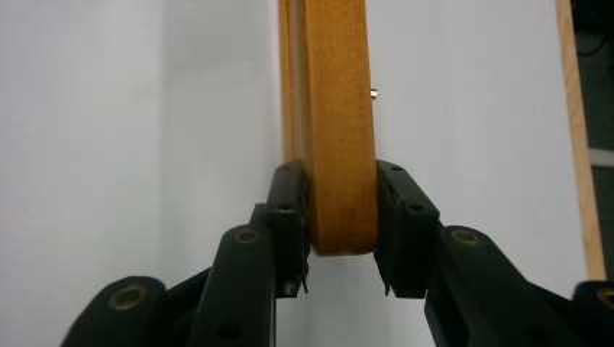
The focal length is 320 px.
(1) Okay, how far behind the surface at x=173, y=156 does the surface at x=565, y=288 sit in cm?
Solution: 9.4cm
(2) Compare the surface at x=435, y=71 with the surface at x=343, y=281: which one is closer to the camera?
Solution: The surface at x=343, y=281
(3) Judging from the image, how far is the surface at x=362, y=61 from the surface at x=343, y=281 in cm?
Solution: 16.0cm
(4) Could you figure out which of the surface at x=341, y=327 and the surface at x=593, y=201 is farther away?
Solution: The surface at x=593, y=201
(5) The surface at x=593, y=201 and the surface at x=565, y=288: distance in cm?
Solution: 11.3cm
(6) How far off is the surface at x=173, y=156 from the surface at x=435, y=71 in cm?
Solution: 21.2cm
